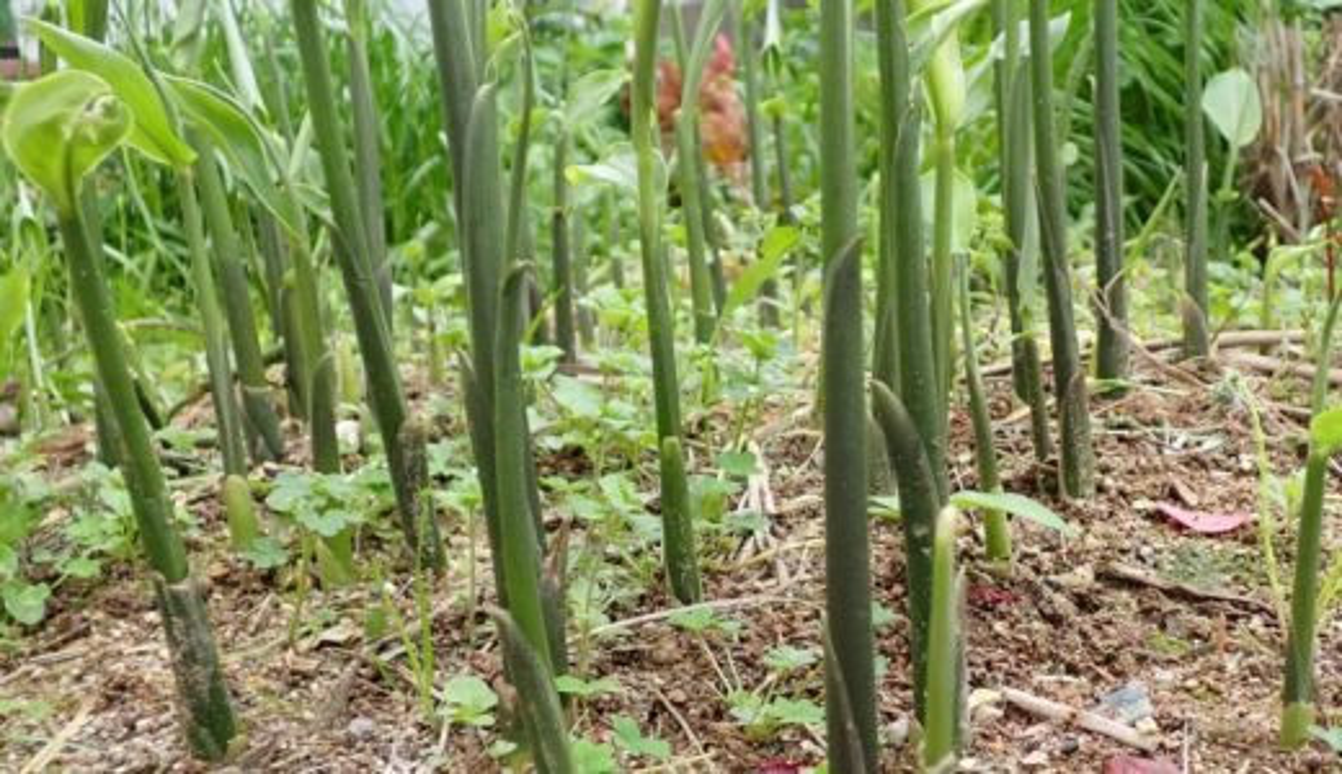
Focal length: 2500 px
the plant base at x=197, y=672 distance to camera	0.976 metres
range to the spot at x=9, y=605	1.155 metres
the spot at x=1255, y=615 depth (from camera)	1.103 metres
